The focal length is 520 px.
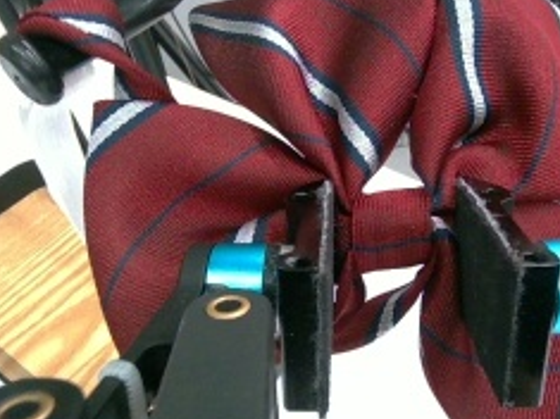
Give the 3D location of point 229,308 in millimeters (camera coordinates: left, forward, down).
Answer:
(6, 70, 13)

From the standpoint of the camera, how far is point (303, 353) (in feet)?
0.244

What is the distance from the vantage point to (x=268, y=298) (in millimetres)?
69

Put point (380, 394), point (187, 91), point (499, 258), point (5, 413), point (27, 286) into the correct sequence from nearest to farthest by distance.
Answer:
1. point (5, 413)
2. point (499, 258)
3. point (380, 394)
4. point (27, 286)
5. point (187, 91)

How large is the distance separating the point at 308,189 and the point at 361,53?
28 millimetres

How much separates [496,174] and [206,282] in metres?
0.058

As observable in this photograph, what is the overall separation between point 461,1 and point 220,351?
0.076 m

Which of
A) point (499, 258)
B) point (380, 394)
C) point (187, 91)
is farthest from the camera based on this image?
point (187, 91)

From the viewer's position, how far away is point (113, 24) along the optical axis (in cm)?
8.4

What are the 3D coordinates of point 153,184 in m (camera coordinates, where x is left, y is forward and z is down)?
(0.024, 0.104, -0.005)

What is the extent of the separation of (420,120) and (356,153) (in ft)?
0.047

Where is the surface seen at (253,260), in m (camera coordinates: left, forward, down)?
(0.004, 0.080, 0.008)

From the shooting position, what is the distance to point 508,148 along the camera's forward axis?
9.5cm

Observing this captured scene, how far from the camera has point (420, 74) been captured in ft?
0.320

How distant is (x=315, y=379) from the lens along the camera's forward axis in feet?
0.250

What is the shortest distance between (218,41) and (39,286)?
0.222 meters

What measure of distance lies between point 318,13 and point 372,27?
11 millimetres

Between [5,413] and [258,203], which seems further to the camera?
[258,203]

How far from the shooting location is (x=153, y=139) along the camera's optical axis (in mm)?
104

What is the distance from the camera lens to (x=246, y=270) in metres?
0.079

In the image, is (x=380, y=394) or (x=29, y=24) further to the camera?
(x=380, y=394)

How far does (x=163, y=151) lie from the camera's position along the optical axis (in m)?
0.104

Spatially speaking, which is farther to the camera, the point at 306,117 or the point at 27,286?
the point at 27,286
